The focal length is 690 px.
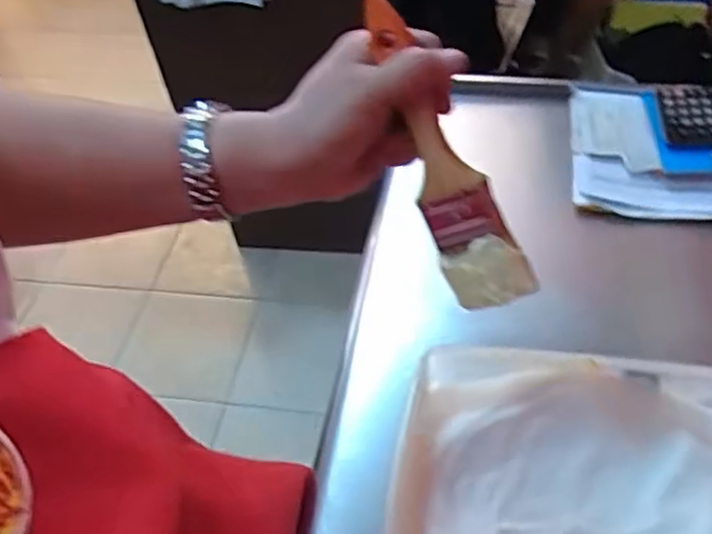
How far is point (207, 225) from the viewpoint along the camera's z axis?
1.911 metres

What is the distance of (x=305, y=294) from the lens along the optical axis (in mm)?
1786

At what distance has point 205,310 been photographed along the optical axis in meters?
1.828

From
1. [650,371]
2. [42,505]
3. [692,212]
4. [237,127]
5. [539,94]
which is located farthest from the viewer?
[539,94]

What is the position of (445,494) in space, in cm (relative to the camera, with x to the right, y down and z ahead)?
(7.2, 18.2, 55.3)

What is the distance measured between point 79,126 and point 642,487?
0.482 meters

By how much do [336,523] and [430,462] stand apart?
10.1cm

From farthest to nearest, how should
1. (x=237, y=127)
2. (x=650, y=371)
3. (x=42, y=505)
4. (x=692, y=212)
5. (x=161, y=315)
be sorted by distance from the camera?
1. (x=161, y=315)
2. (x=692, y=212)
3. (x=650, y=371)
4. (x=237, y=127)
5. (x=42, y=505)

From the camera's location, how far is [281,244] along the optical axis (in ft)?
6.091

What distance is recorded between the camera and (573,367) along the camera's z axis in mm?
573

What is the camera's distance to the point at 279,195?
41.7 centimetres

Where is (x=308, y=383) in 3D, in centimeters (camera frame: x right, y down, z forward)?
(-10.8, 26.7, 161.4)

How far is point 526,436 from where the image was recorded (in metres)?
0.569

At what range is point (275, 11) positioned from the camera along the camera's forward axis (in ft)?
4.466

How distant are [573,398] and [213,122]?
0.369 m

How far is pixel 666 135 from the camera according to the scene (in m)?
0.831

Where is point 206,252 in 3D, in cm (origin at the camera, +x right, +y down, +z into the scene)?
(-40.0, -3.8, 190.3)

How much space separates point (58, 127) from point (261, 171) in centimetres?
11.7

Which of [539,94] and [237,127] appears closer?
[237,127]

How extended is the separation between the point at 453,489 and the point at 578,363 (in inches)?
5.79

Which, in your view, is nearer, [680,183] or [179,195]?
[179,195]

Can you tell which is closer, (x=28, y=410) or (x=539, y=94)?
(x=28, y=410)

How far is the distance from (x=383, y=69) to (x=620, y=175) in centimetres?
51.5
